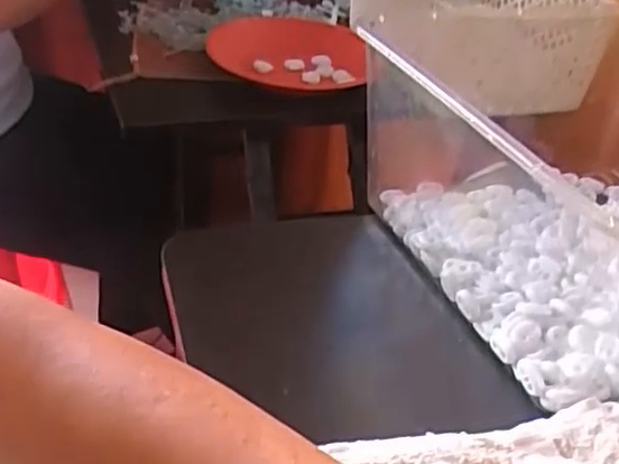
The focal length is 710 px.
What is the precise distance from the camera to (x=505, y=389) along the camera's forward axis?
1.376 feet

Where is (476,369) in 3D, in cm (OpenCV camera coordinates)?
(10.1, 8.4, 43.1)

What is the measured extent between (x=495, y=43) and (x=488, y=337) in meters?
0.37

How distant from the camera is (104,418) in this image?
0.27 meters

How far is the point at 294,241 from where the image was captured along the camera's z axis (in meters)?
0.55

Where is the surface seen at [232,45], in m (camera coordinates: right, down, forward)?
(-0.086, -0.210, 0.816)

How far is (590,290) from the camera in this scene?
1.543 ft

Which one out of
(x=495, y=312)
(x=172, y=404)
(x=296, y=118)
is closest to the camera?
(x=172, y=404)

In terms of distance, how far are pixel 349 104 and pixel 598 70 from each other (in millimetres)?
275

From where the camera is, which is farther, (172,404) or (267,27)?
(267,27)

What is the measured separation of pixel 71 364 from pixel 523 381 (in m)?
0.26

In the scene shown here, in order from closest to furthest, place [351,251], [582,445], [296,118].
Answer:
[582,445], [351,251], [296,118]

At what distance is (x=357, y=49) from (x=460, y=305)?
407 millimetres

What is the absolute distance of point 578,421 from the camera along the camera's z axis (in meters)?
0.38

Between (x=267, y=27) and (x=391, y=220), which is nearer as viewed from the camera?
(x=391, y=220)

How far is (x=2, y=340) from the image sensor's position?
0.925 feet

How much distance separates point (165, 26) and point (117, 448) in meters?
0.70

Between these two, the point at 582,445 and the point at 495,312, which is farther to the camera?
the point at 495,312

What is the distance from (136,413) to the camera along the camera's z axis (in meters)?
0.27

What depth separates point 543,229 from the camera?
53.5cm

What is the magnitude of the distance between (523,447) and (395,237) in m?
0.20

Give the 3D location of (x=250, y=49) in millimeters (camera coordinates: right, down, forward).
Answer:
(-66, -206, 817)

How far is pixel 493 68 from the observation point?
2.415ft
